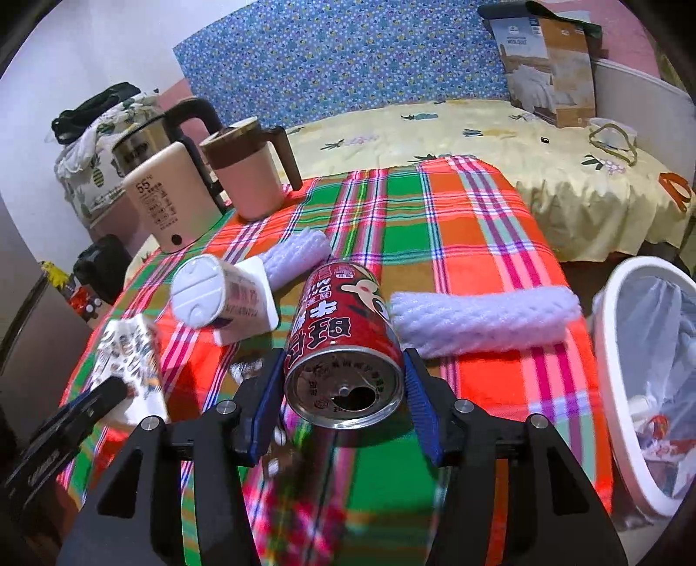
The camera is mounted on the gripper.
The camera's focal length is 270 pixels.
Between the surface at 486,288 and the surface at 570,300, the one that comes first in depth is the surface at 570,300.
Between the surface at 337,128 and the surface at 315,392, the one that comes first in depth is the surface at 315,392.
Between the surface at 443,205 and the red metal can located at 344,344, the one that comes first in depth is the red metal can located at 344,344.
